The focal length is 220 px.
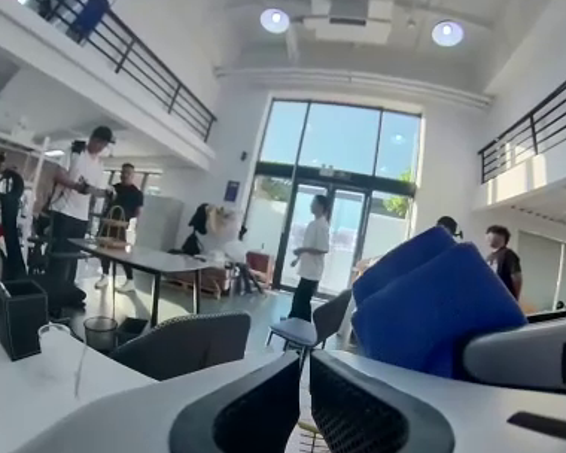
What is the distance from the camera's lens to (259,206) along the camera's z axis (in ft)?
15.614

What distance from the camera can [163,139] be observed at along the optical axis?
365.0cm

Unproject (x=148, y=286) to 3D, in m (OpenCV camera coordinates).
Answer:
(-2.036, 0.881, 3.078)

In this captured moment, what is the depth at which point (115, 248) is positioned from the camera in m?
1.613

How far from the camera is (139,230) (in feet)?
15.621

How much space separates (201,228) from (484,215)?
5698mm

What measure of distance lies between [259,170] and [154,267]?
3.863 meters

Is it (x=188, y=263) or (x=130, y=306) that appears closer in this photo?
(x=188, y=263)

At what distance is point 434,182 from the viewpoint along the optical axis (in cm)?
392.1

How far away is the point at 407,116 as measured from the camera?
4451 mm

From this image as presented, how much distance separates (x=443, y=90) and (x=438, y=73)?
0.552 metres

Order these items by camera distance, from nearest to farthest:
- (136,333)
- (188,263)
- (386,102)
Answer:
(136,333), (188,263), (386,102)

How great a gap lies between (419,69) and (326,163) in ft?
9.875

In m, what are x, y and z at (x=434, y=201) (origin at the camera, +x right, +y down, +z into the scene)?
(2.947, -0.517, 3.874)

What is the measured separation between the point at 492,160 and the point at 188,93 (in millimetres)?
6182

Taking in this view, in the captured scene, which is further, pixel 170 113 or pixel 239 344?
pixel 170 113

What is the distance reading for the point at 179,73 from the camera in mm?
3894

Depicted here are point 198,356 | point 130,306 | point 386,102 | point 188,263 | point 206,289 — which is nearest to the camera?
point 198,356

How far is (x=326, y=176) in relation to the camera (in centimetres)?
462.1

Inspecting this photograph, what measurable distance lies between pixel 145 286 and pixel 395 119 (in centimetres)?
582.9

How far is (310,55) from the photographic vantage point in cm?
449.7

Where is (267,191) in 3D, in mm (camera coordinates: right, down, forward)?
(-335, -748, 4787)

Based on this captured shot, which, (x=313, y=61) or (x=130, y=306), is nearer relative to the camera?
(x=130, y=306)
